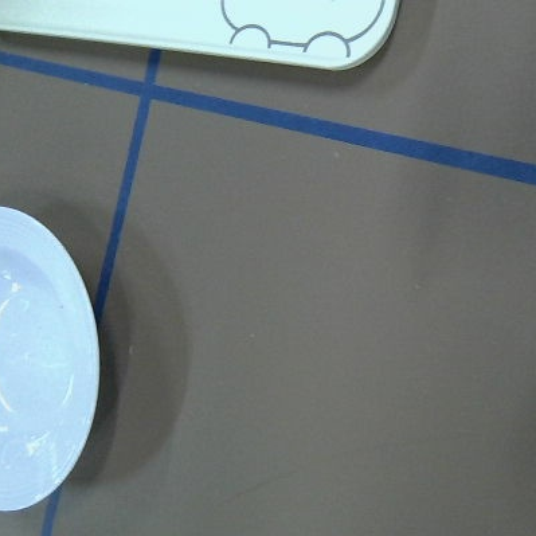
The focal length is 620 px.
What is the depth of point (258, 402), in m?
0.391
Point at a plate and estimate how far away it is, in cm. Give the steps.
Pixel: (11, 348)
Edge pixels: (11, 208), (11, 509)
Span in pixels = 509 - 208 = 301 px
True span ≈ 21.4 cm
Depth = focal length × true span / span in pixels = 620 × 21.4 / 301 = 44.1 cm
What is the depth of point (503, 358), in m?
0.323
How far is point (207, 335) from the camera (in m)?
0.408
